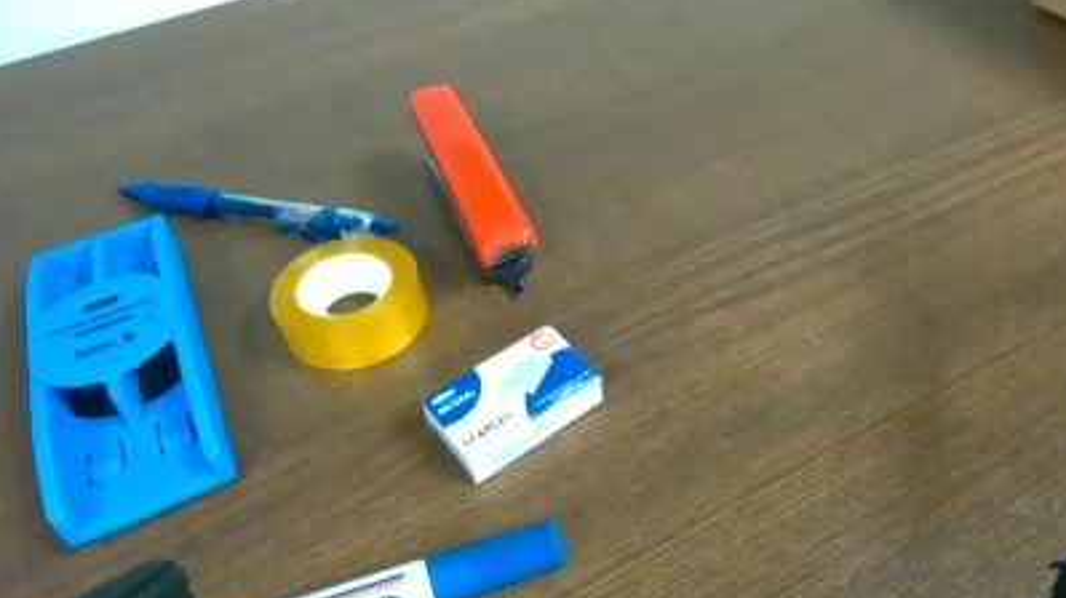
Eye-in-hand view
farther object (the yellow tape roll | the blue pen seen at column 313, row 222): the blue pen
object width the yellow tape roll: 5.1 cm
